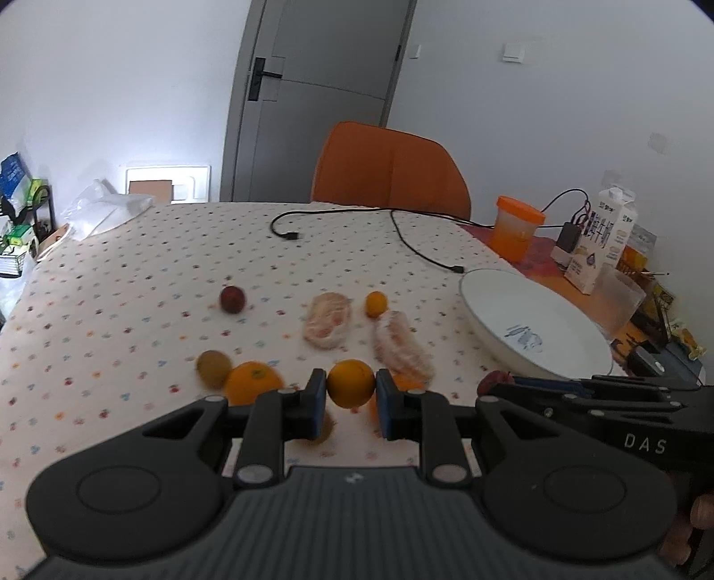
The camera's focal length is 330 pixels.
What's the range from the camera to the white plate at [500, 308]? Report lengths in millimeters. About 381mm from the camera.
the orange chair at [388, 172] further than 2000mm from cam nope
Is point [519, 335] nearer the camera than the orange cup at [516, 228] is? yep
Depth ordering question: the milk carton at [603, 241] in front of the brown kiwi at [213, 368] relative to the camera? nope
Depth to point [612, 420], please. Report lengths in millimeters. 95mm.
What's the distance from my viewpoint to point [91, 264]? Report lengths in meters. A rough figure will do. That's 0.29m.
